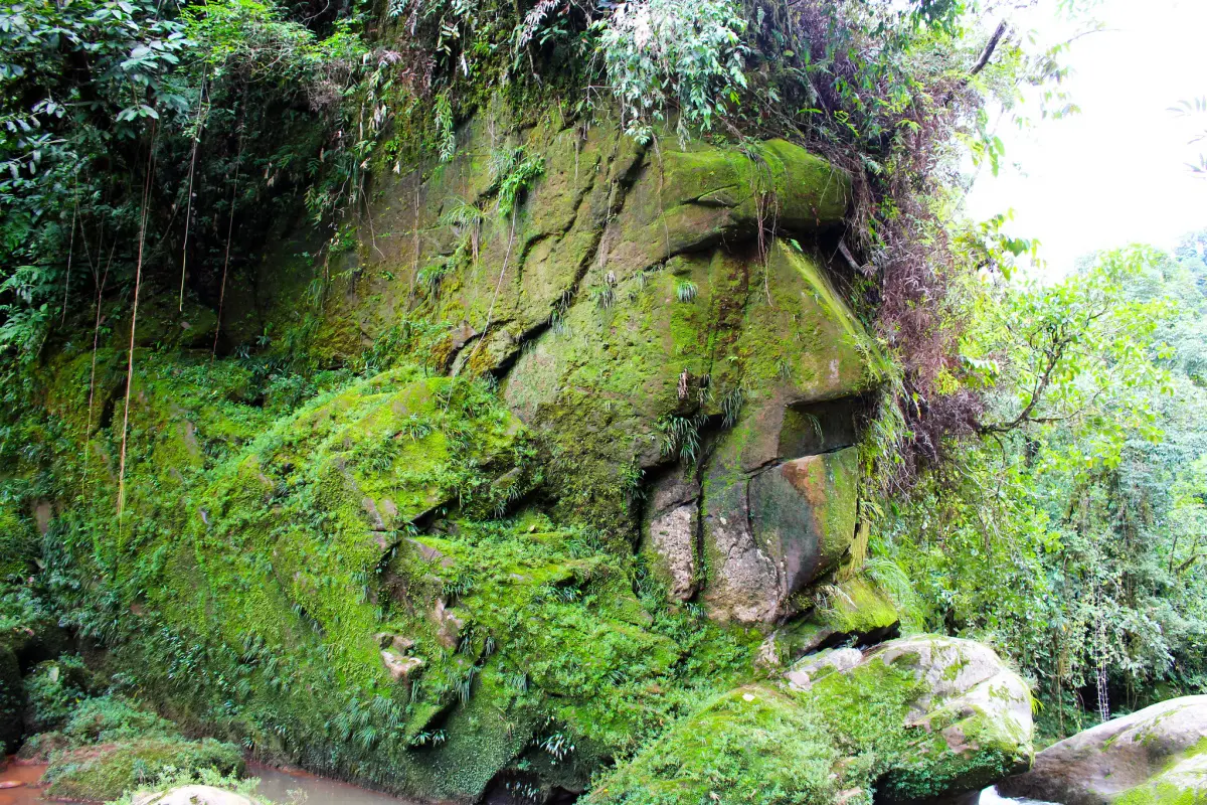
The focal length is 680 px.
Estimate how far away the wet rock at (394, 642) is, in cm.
492.6
